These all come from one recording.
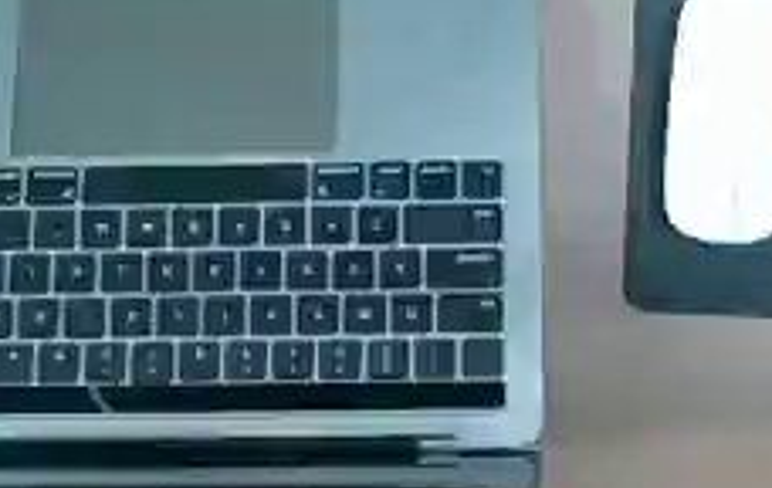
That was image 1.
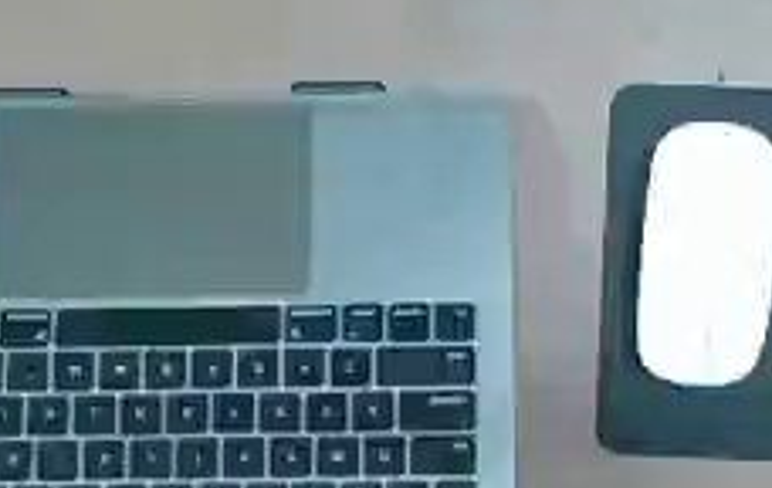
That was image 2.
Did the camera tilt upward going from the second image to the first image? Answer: no
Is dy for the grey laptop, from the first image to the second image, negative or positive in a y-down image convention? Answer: positive
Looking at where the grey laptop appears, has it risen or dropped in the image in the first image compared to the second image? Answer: risen
